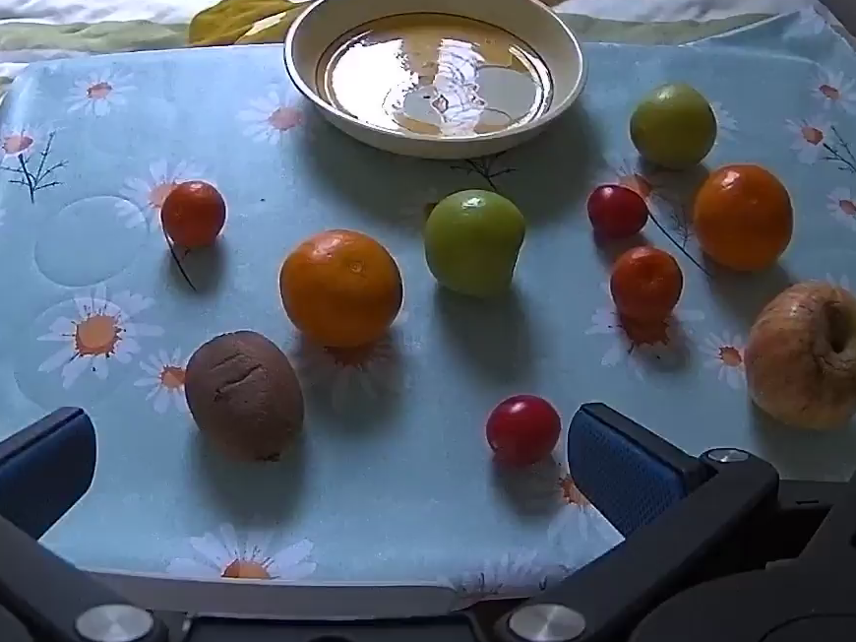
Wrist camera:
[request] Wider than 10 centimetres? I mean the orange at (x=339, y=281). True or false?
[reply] false
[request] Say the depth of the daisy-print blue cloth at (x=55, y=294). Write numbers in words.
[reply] thirty-nine centimetres
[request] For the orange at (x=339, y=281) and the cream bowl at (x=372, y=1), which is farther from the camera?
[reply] the cream bowl
